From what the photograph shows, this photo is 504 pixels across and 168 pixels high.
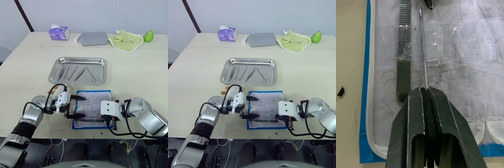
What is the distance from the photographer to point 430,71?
110mm

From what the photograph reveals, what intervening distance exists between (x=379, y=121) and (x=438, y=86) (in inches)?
2.08

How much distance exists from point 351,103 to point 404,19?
8.2 cm

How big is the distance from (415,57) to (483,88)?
0.193 ft

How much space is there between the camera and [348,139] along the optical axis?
10.0 centimetres

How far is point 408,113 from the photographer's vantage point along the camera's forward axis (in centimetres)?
6.5

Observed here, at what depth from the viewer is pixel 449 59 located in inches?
4.47

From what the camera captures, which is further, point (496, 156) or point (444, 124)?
point (496, 156)

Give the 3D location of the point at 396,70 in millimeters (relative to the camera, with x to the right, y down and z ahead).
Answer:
(-18, -10, 107)

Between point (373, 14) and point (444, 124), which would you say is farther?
point (373, 14)

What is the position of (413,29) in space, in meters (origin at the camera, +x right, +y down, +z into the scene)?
(-0.005, -0.046, 0.116)

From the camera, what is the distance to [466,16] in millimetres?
124

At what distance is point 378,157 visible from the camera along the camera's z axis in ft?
0.313

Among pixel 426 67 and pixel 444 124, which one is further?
pixel 426 67

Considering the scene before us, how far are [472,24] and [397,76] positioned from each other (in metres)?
0.080

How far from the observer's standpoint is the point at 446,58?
11.3 cm

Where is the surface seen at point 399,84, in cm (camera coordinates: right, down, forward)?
(-1.5, 0.1, 10.5)

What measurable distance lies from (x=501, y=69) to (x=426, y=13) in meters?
0.079

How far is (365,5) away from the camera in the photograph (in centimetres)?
12.2

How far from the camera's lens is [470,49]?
0.117m

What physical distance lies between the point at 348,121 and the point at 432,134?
74mm
